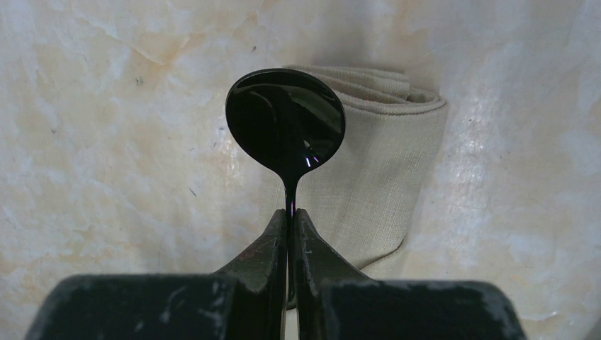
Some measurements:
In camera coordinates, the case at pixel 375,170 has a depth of 177mm.
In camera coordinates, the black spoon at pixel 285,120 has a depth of 121mm.
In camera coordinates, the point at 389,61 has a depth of 159mm.
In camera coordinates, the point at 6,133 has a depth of 258mm.
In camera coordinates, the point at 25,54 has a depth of 224mm.
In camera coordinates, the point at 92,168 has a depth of 245mm.
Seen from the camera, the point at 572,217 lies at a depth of 160mm.
